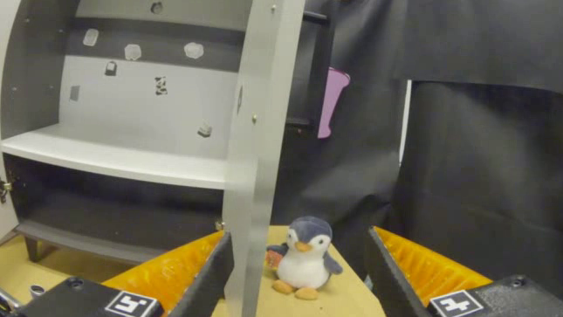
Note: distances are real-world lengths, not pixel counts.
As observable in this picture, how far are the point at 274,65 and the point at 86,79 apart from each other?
24.31 inches

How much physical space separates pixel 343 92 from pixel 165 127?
26.93 inches

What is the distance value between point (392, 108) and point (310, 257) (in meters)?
0.802

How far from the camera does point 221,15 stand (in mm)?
605

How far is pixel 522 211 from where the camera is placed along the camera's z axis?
592mm

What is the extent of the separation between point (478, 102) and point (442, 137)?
19.7cm

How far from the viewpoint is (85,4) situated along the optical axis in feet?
1.515

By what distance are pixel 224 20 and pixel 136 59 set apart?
25.0 centimetres

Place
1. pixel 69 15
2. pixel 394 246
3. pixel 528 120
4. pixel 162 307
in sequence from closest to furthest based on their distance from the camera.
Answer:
1. pixel 162 307
2. pixel 394 246
3. pixel 69 15
4. pixel 528 120

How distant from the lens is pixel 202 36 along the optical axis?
61.1 centimetres

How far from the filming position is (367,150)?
1.132m

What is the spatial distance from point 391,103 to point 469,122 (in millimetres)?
398

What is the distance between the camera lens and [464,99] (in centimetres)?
75.9

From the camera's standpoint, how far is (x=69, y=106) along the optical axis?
0.539 m

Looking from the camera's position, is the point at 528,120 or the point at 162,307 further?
the point at 528,120

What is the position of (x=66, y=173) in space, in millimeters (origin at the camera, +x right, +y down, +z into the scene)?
(-587, 70, 595)

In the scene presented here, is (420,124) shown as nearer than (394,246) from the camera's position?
No

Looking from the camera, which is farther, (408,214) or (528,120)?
(408,214)

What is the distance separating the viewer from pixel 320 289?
684mm

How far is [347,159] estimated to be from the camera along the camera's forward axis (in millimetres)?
1125

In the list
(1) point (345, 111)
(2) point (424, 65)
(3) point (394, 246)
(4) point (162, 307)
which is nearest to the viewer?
(4) point (162, 307)

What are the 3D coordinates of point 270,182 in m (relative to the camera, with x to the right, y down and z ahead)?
(-0.008, 0.020, 0.201)

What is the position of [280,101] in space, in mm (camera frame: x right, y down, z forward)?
(-1, -43, 182)
